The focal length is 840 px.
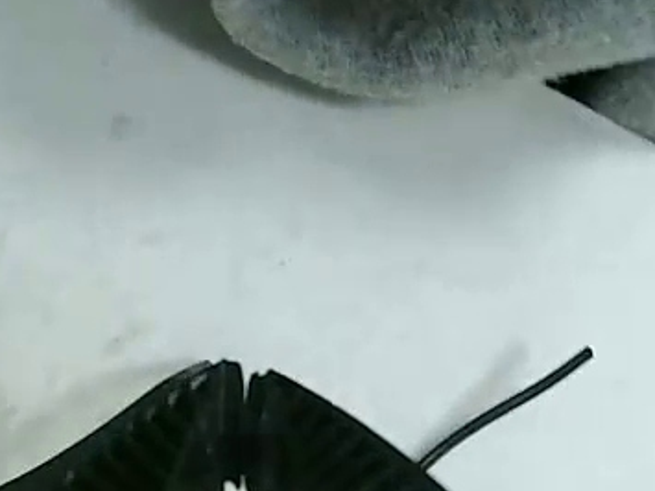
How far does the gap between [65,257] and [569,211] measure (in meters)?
0.229

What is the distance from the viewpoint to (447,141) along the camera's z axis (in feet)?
1.258

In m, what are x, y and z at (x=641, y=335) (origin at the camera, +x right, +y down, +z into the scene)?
(0.130, 0.038, 0.361)

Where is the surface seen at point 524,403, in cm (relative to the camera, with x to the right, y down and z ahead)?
(7.0, 5.6, 30.4)

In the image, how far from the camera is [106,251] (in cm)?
27.9

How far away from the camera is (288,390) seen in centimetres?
13.1

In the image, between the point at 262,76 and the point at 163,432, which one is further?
the point at 262,76

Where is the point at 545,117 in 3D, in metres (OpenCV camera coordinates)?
(0.106, -0.063, 0.424)

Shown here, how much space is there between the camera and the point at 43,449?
0.231 meters

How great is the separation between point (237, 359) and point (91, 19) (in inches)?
6.41

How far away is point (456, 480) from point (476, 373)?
1.77 inches

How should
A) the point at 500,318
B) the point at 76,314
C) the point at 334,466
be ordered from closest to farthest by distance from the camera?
the point at 334,466
the point at 76,314
the point at 500,318

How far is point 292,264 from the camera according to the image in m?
0.306

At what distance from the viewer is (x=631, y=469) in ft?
1.039

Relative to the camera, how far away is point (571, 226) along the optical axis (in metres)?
0.384

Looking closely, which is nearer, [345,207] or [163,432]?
[163,432]

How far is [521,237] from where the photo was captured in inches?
14.42

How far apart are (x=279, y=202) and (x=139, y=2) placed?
0.113 m

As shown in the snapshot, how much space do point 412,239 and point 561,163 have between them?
0.358 feet

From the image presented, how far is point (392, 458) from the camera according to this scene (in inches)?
4.41

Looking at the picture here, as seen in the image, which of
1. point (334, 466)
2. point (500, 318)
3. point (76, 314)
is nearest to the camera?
point (334, 466)

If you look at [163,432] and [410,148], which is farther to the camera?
[410,148]

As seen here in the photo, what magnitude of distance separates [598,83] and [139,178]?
0.808 feet
